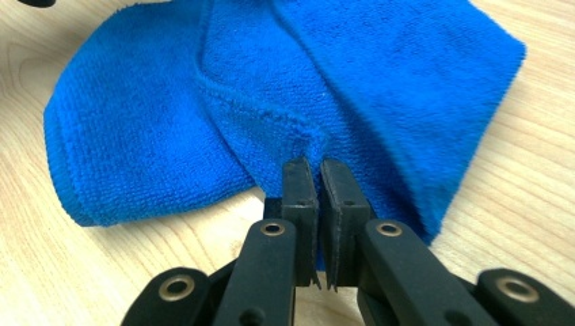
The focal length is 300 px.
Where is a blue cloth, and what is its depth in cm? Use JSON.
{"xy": [212, 88], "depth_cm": 12.9}
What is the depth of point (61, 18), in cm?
21.6
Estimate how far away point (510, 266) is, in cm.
10.2
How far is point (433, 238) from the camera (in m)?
0.096
